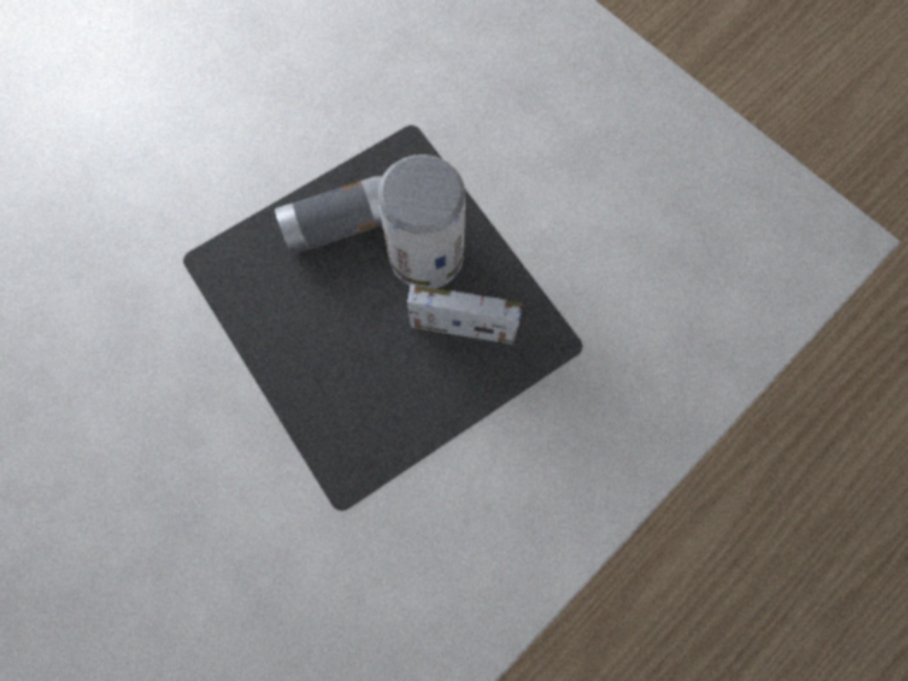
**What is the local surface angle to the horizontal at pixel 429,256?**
90 degrees

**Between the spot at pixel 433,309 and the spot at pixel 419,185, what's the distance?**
101 mm

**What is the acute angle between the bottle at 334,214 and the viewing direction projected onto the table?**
69 degrees

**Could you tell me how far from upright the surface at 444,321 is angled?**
0 degrees

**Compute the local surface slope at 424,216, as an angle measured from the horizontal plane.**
0 degrees

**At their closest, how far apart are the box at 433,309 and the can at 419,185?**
19 mm

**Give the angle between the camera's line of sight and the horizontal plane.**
72 degrees

